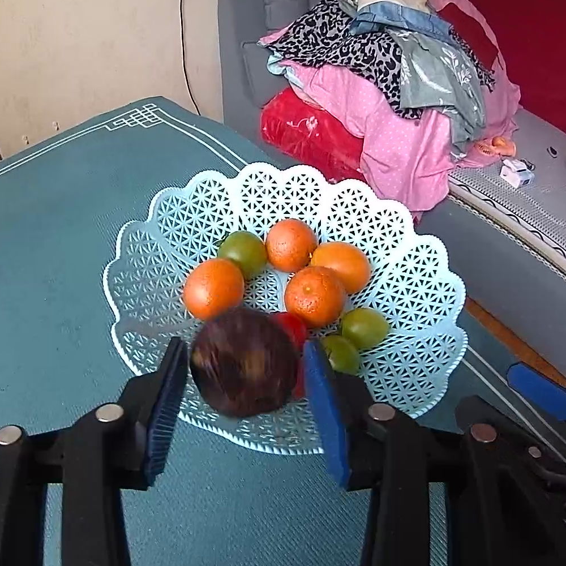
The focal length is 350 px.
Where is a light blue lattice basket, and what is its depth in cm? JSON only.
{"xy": [414, 288], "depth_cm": 21.6}
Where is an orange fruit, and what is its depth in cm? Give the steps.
Position in the image: (213, 288)
Edges: (183, 301), (242, 273)
Apparent span = sqrt((242 - 183)**2 + (301 - 273)**2) = 65 px
Real span ~ 4.1 cm
Distance from the camera = focal length * real span / apparent span = 350 * 4.1 / 65 = 22.1 cm
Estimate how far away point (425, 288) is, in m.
0.209
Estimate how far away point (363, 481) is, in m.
0.061
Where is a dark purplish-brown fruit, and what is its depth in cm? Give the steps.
Position in the image: (244, 360)
Edges: (198, 388), (290, 339)
Apparent span = sqrt((290 - 198)**2 + (388 - 339)**2) = 104 px
Real span ~ 3.9 cm
Distance from the camera = focal length * real span / apparent span = 350 * 3.9 / 104 = 13.1 cm
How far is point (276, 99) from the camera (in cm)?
144.1
